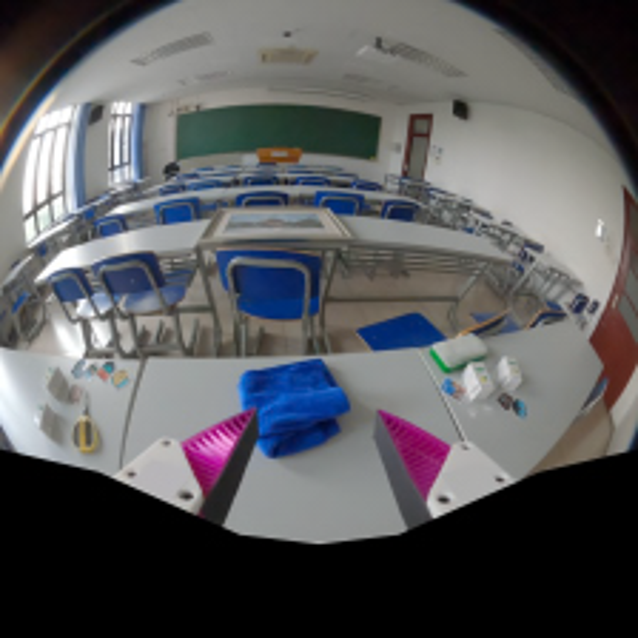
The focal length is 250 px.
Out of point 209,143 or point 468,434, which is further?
point 209,143

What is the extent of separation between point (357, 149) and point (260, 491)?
25.018 ft

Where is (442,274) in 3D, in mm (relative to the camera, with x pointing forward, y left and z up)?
(2758, -1510, 529)

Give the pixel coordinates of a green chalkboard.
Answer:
(280, 132)

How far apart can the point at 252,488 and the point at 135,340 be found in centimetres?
126.1

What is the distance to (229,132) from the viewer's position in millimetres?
4692

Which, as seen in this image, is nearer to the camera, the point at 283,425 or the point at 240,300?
the point at 283,425

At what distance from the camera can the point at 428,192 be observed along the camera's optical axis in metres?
3.73

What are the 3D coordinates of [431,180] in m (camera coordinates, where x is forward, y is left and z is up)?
(4.887, -2.696, 3.301)

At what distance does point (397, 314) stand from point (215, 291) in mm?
1564

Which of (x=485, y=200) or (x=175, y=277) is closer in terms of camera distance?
(x=175, y=277)

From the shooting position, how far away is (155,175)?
15.487 ft

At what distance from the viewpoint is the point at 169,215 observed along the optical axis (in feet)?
5.06

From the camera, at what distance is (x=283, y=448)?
0.34 metres

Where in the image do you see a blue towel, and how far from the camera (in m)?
(291, 403), 0.367 m

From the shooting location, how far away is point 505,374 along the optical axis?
0.46 m

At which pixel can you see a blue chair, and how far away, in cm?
(272, 289), 91.9 cm

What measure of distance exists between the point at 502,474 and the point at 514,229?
14.611ft

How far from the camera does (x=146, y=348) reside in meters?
1.22

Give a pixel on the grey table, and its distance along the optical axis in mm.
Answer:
(314,479), 308 mm

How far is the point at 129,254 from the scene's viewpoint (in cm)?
75.2
